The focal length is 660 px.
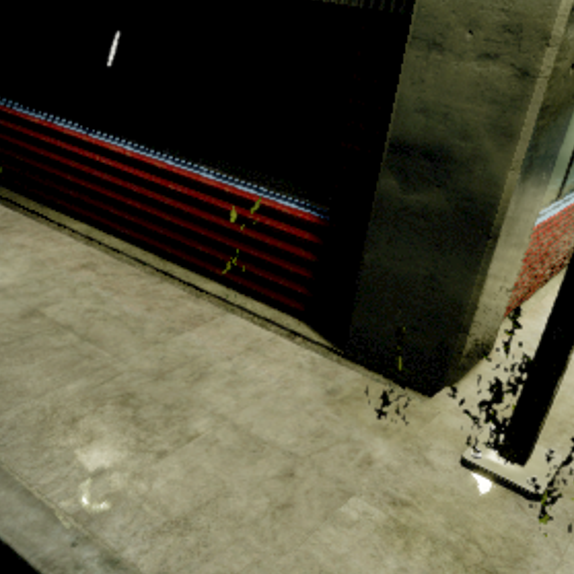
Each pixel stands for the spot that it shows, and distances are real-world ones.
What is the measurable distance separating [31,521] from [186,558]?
82 cm

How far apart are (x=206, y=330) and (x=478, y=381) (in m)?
2.19

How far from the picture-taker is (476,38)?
4.40 meters

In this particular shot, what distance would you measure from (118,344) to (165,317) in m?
0.60

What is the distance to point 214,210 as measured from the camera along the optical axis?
20.9 feet

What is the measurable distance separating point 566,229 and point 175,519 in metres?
5.96

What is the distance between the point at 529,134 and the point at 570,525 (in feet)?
8.01

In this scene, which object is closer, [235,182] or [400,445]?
[400,445]

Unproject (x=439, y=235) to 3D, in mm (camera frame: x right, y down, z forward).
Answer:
(1096, -344, 4853)

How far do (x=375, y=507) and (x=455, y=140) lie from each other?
8.22 ft

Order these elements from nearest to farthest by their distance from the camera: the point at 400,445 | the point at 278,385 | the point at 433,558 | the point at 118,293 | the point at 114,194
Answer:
1. the point at 433,558
2. the point at 400,445
3. the point at 278,385
4. the point at 118,293
5. the point at 114,194

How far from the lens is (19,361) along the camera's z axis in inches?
182

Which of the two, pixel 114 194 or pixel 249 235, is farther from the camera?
pixel 114 194

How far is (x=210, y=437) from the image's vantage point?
4.12m

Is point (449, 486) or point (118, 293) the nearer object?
point (449, 486)

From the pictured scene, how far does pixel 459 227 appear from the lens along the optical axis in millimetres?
4751

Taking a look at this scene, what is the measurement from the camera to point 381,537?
3.52 metres

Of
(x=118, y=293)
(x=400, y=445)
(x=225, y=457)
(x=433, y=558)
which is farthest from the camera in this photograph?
(x=118, y=293)

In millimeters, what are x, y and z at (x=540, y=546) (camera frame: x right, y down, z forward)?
(1436, 1486, 3630)

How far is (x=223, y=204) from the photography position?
247 inches

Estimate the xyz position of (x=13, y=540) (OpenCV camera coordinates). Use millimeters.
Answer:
(-1356, 1260, 3113)

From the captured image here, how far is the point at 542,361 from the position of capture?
12.9 feet

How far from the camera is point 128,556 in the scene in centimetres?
315
